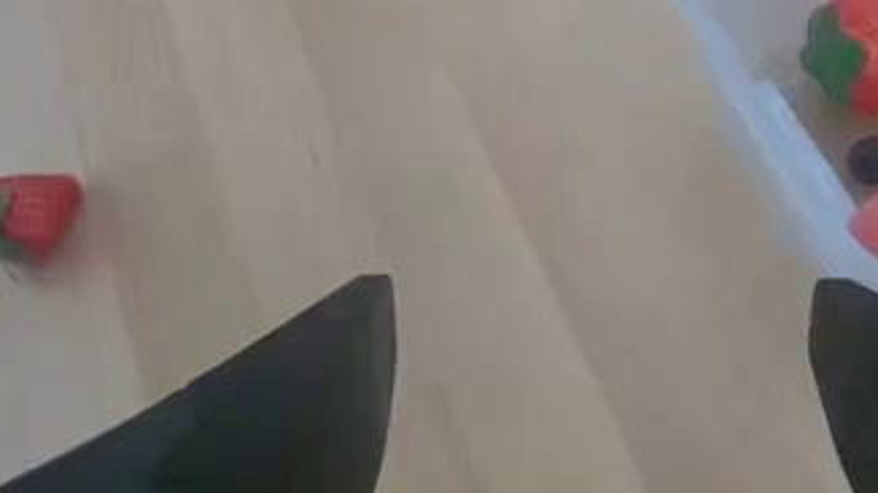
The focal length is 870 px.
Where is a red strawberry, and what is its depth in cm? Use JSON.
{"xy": [20, 208], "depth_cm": 31.1}
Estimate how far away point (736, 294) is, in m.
0.29
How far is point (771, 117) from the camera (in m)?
0.23
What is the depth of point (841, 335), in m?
0.10
